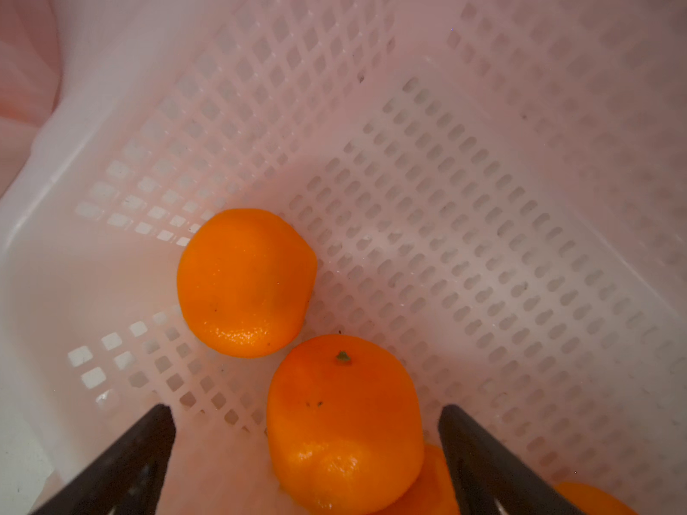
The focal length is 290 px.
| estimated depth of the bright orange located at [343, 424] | 11.7cm |
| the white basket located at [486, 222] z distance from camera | 18.4cm |
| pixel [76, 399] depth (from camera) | 9.7cm |
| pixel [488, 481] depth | 8.0cm |
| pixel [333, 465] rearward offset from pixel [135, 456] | 5.1cm |
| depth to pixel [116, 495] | 5.9cm |
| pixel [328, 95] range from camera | 16.3cm |
